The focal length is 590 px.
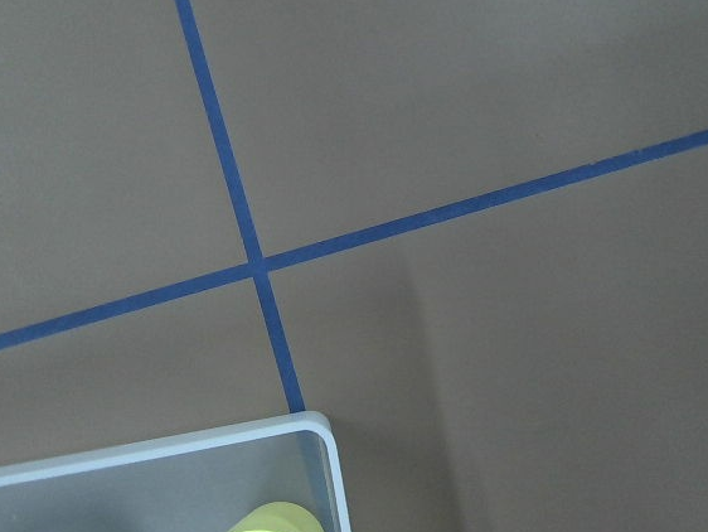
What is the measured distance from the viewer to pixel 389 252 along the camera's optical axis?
385 millimetres

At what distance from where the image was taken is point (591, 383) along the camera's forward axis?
14.81 inches

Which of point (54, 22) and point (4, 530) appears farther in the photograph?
point (54, 22)

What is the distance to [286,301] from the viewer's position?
383 mm

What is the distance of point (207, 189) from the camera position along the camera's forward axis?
39.0 centimetres

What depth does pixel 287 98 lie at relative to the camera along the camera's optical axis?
395 mm

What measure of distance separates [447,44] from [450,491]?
0.294 metres

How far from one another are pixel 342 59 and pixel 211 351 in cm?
21.3

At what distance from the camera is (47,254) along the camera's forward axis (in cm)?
38.7

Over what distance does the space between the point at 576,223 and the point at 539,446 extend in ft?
0.480

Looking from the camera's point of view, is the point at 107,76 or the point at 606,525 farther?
the point at 107,76

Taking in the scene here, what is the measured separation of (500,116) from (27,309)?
338 millimetres

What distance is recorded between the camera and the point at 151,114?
39.5 cm

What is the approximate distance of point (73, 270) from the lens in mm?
386

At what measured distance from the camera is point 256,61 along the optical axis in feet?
1.306

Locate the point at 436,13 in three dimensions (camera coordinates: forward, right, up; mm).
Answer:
(400, 57, 173)

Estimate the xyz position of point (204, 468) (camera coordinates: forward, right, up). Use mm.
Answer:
(372, -94, -128)

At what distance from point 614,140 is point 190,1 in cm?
30.3

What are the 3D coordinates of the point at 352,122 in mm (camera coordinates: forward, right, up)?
(394, -1, 96)

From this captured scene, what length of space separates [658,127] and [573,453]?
0.222 m
